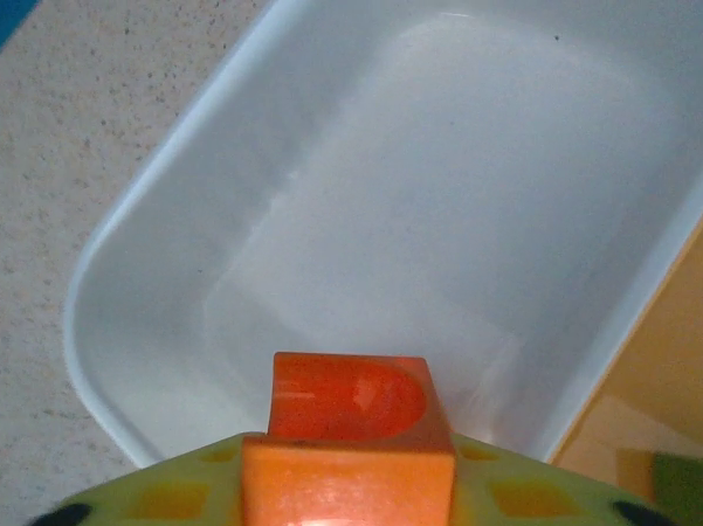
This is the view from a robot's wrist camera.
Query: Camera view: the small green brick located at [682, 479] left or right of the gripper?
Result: Right
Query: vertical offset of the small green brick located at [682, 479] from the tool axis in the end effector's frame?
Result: Down 46 millimeters
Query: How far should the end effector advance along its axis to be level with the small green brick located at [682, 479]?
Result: 33 millimeters
